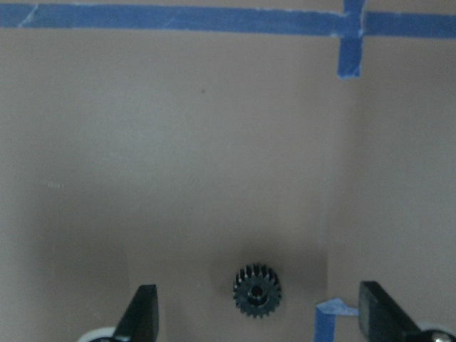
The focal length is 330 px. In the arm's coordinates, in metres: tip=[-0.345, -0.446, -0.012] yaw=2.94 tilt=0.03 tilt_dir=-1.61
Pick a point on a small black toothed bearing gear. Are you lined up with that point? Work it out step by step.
Small black toothed bearing gear: pixel (257, 288)
Going straight down, the gripper lands at: (255, 290)
Gap right in the picture ≈ 0.000 m
Gap up in the picture ≈ 0.005 m
Picture right, in the arm's axes = (cos(yaw), sin(yaw)) = (cos(2.94), sin(2.94)) = (-0.980, 0.200)
Picture up, in the arm's axes = (-sin(yaw), cos(yaw)) = (-0.200, -0.980)
Move = gap right * picture right + gap up * picture up = 0.000 * (-0.980, 0.200) + 0.005 * (-0.200, -0.980) = (-0.001, -0.005) m
New position = tip + move = (-0.345, -0.446) + (-0.001, -0.005) = (-0.346, -0.451) m
Distance to move = sqrt((-0.001)^2 + (-0.005)^2) = 0.005 m
Lined up (within 0.02 m)? 0.005 < 0.02, so yes
